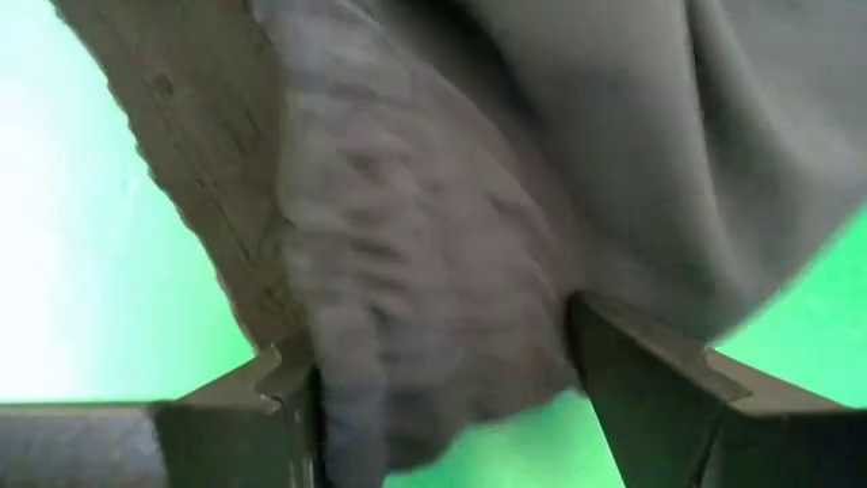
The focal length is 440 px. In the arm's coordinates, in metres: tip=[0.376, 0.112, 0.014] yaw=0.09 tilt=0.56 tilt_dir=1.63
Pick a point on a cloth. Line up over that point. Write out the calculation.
Cloth: at (434, 271)
Where the gripper would land: (473, 318)
Gap right in the image: about -0.010 m
Gap up in the image: about 0.010 m
Image right, in the arm's axes = (cos(yaw), sin(yaw)) = (cos(0.09), sin(0.09)) = (0.996, 0.090)
Image up, in the arm's axes = (-sin(yaw), cos(yaw)) = (-0.090, 0.996)
Move = gap right * image right + gap up * image up = -0.010 * (0.996, 0.090) + 0.010 * (-0.090, 0.996) = (-0.011, 0.009) m
New position = tip + move = (0.376, 0.112) + (-0.011, 0.009) = (0.365, 0.121) m
Length of the move = sqrt((-0.011)^2 + 0.009^2) = 0.014 m
Already lined up (within 0.02 m)? 0.014 < 0.02, so yes
